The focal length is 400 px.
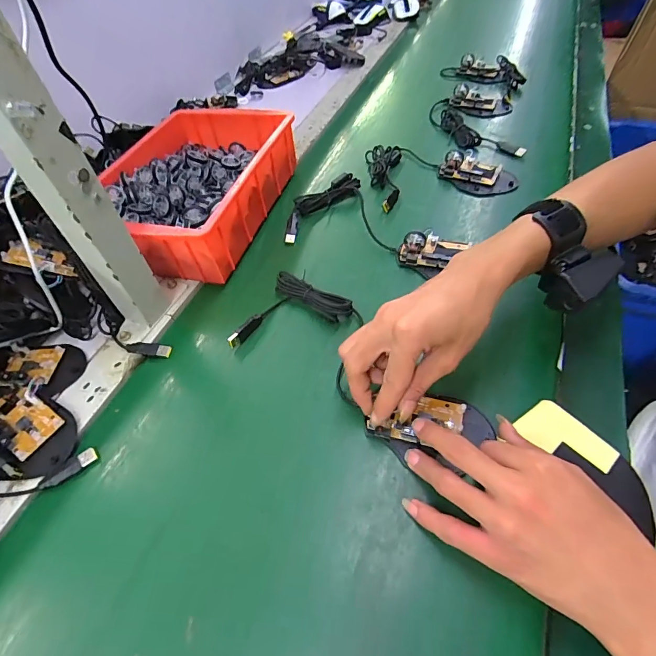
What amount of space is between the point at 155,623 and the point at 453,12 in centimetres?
154.8

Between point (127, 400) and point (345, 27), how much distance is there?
104.2cm

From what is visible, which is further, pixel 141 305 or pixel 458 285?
pixel 141 305

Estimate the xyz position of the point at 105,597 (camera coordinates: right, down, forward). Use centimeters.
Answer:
(-16.0, 19.3, 28.5)

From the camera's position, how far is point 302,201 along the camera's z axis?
1.831 ft

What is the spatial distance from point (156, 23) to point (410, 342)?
4.680ft

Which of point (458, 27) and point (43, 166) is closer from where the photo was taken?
point (43, 166)

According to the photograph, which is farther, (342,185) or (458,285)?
(342,185)

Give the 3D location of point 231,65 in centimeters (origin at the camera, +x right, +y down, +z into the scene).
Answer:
(-33.8, -92.1, 139.8)

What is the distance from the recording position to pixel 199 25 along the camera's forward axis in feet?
4.068

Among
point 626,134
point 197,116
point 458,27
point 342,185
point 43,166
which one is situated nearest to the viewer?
point 43,166

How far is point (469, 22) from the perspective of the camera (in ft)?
3.919

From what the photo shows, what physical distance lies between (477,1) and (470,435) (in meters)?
1.407

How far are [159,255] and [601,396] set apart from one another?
47.8 cm

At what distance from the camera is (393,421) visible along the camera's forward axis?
1.133ft

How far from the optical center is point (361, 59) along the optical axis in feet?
2.891

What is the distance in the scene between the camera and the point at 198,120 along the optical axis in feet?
2.033

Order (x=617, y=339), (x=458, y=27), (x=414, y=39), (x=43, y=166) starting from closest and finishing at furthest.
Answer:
(x=43, y=166)
(x=617, y=339)
(x=414, y=39)
(x=458, y=27)

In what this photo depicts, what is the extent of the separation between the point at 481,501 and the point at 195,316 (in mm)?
351

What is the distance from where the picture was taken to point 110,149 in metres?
0.637

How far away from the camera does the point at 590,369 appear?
1.208 feet

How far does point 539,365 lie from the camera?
0.405m

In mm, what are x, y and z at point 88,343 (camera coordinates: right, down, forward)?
(-265, 17, 442)
